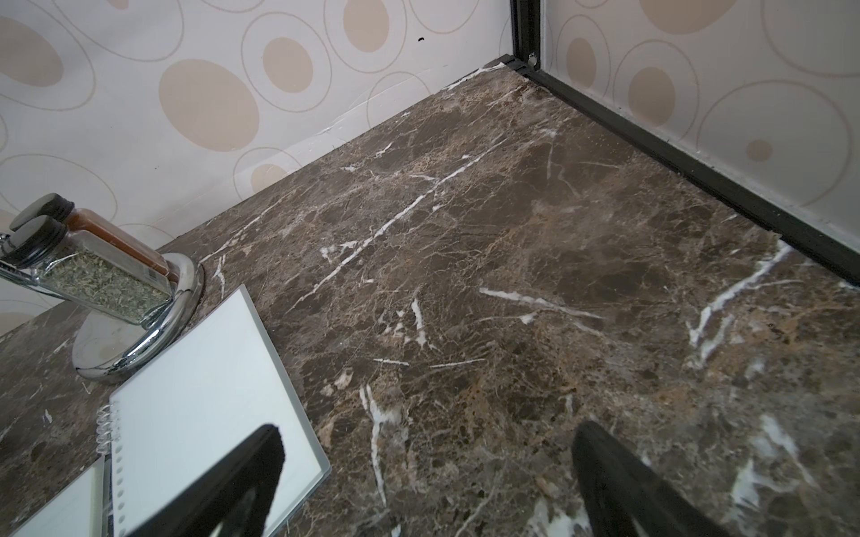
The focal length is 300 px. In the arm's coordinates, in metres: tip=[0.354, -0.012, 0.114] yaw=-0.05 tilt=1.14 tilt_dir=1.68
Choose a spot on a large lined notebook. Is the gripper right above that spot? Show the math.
Large lined notebook: at (213, 388)
Spot straight below the gripper: (486, 471)
Error right in the picture ≈ -0.228 m
Error up in the picture ≈ 0.058 m
Picture right, in the arm's axes = (cos(yaw), sin(yaw)) = (cos(-0.05), sin(-0.05)) = (0.999, -0.050)
Picture up, in the arm's axes = (-sin(yaw), cos(yaw)) = (0.050, 0.999)
Move = error right × picture right + error up × picture up = -0.228 × (0.999, -0.050) + 0.058 × (0.050, 0.999) = (-0.225, 0.069) m
Goal = tip + move = (0.354, -0.012) + (-0.225, 0.069) = (0.129, 0.057) m
Distance to move = √((-0.225)² + 0.069²) = 0.235 m
Lined up (within 0.02 m)? 0.235 ≥ 0.02, so no
